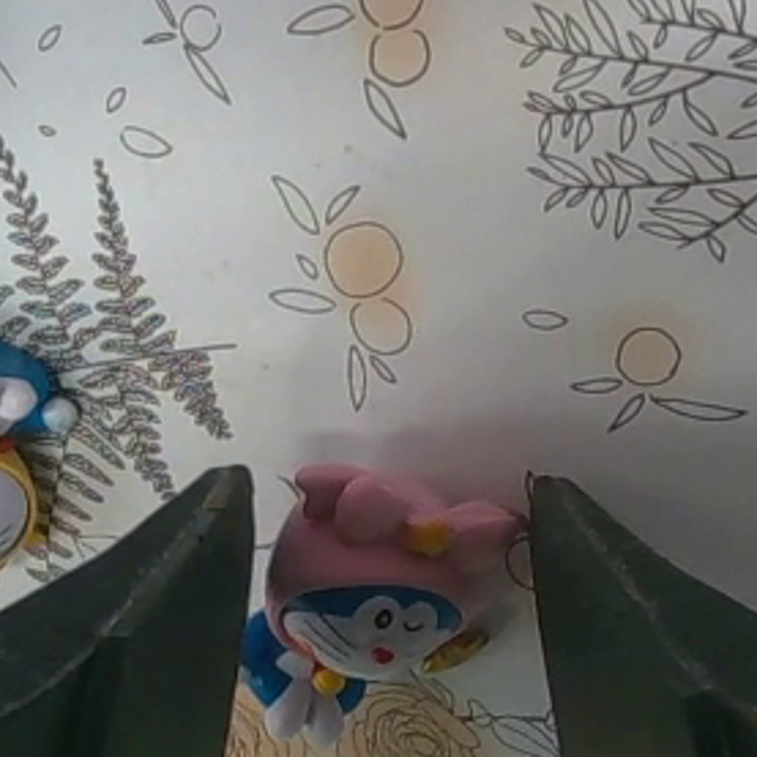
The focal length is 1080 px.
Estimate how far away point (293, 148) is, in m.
0.155
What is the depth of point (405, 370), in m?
0.157
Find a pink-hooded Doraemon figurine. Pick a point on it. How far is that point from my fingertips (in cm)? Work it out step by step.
Where the fingertips would meet: at (389, 500), depth ≈ 14.9 cm
Pink-hooded Doraemon figurine: at (386, 572), depth ≈ 13.5 cm
Forward = object depth − fingertip depth = 13.5 − 14.9 = -1.4 cm
Right of the fingertips ≈ 0.0 cm
Down from the fingertips ≈ 0.7 cm
Total distance = √(forward² + right² + down²) = √((-1.4)² + 0.0² + 0.7²) = 1.6 cm
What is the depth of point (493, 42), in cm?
13.7
